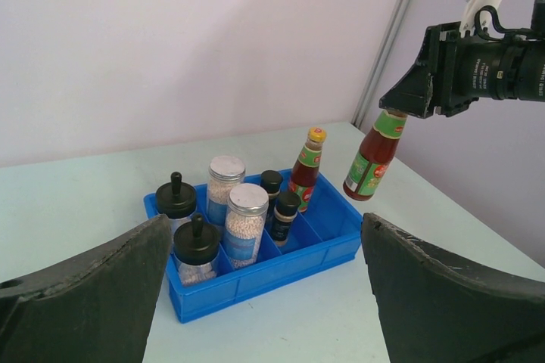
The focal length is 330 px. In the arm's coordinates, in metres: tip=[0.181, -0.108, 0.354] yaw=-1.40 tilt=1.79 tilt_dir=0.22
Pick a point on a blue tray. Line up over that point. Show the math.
Blue tray: at (264, 283)
Where the gripper would land: below the image
Error right in the image ≈ 0.053 m
Error up in the image ≈ 0.197 m
Image right, in the arm's axes = (cos(yaw), sin(yaw)) = (cos(-1.40), sin(-1.40)) = (0.170, -0.985)
Image up, in the arm's axes = (-sin(yaw), cos(yaw)) = (0.985, 0.170)
Move = error right · image right + error up · image up = 0.053 · (0.170, -0.985) + 0.197 · (0.985, 0.170) = (0.203, -0.019) m
New position = tip + move = (0.181, -0.108) + (0.203, -0.019) = (0.384, -0.127) m
Length of the move = √(0.203² + (-0.019)²) = 0.204 m
Lined up before the move (within 0.02 m)? 0.204 ≥ 0.02, so no
